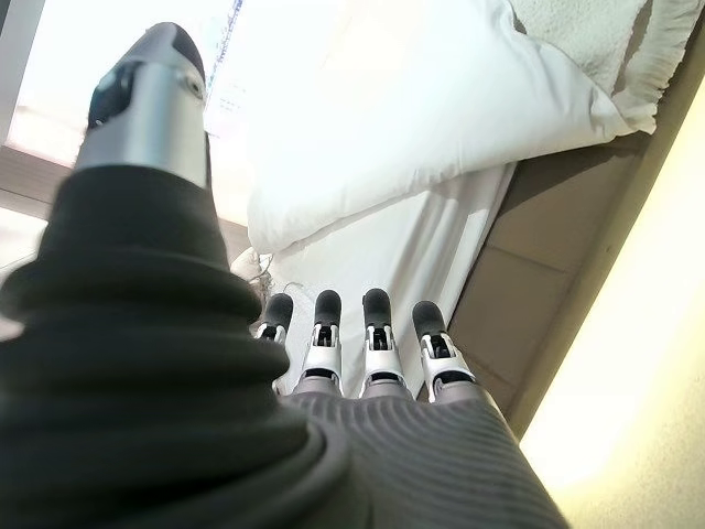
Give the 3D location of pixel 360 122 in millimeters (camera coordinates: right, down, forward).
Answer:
(99, -361, 802)

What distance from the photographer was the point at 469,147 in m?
0.54

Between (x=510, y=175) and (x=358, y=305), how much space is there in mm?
398

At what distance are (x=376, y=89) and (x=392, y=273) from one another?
0.45 metres

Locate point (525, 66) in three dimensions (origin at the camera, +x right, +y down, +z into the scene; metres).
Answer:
(0.308, -0.305, 0.483)

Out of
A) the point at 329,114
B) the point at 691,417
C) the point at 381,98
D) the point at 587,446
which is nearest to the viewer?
the point at 691,417

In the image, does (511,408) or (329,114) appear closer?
(511,408)

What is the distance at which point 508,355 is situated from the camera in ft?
1.88

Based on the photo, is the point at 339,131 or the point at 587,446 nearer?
the point at 587,446

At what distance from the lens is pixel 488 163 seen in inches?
21.25

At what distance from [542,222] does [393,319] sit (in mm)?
325

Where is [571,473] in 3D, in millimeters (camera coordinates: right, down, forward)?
(453, 365, 582)

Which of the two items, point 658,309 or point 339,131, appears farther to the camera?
point 339,131

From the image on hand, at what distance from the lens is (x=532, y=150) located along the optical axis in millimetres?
503

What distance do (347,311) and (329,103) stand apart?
68.0 cm

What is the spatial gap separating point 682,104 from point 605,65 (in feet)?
0.44

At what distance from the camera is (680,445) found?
0.47 metres

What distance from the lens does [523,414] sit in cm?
58.0

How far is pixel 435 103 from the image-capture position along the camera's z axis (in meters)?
0.59

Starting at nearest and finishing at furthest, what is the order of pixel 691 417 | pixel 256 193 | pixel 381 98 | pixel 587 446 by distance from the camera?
pixel 691 417
pixel 587 446
pixel 381 98
pixel 256 193

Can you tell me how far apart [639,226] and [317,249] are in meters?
0.75

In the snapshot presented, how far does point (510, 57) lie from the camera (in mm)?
496

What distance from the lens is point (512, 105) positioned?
49.6 cm
